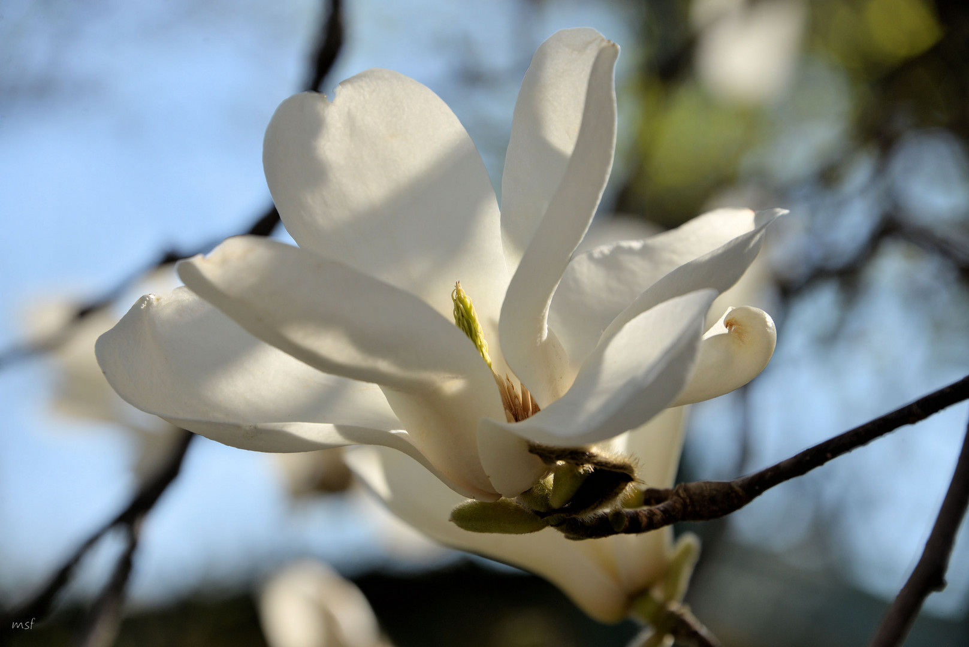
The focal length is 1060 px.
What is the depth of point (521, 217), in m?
0.213
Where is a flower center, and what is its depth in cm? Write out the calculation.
Position in the image: (476, 335)
Edge pixels: (452, 290), (525, 417)
Span in the image = √((525 - 452)² + (417 - 290)²) = 146 px
Physical span ≈ 2.9 cm
Distance from the camera = focal length × physical span / span in the image = 1060 × 2.9 / 146 = 21.1 cm
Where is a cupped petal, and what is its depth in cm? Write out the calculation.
Position in the image: (240, 384)
Edge pixels: (103, 334), (479, 491)
Span in the image = √((479 - 103)² + (491 - 334)²) = 407 px
Physical span ≈ 7.7 cm
Distance from the camera = focal length × physical span / span in the image = 1060 × 7.7 / 407 = 20.1 cm
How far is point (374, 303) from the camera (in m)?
0.167
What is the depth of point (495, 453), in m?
0.187
